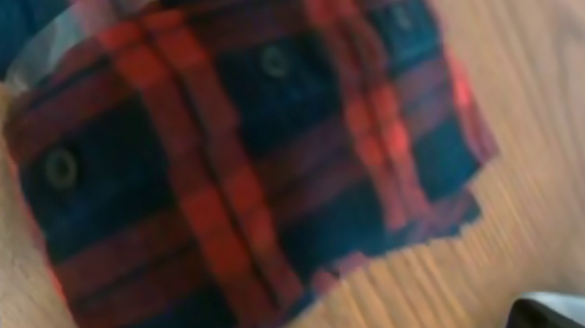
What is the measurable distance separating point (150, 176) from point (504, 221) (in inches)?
9.93

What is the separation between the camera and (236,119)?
176 mm

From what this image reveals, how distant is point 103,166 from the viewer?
16.0 centimetres

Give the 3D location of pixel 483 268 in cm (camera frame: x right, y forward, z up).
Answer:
(11.4, 33.2, -6.3)

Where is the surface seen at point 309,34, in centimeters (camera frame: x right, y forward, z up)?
(0.6, 19.6, 4.8)

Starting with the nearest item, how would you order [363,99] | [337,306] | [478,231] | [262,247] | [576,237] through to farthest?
[262,247] < [363,99] < [337,306] < [478,231] < [576,237]

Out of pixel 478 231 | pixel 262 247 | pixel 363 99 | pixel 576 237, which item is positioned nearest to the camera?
pixel 262 247

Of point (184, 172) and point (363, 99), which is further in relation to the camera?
point (363, 99)

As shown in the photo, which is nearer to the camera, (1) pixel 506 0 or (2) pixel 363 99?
(2) pixel 363 99

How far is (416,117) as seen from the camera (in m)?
0.234

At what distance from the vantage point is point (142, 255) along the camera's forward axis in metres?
0.166

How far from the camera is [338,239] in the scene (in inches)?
8.01

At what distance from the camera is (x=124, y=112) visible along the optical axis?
0.524 feet

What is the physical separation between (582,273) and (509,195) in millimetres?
100

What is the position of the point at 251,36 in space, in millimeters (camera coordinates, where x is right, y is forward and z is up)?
(-15, 181, 44)

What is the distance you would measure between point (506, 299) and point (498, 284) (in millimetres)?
13

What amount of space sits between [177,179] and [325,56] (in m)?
0.075

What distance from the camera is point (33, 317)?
191mm

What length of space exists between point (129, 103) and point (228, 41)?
40 millimetres

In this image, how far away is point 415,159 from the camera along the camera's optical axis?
0.231 meters

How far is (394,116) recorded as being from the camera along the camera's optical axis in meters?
0.224

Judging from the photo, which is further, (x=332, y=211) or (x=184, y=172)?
(x=332, y=211)

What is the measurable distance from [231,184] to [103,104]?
4.9cm
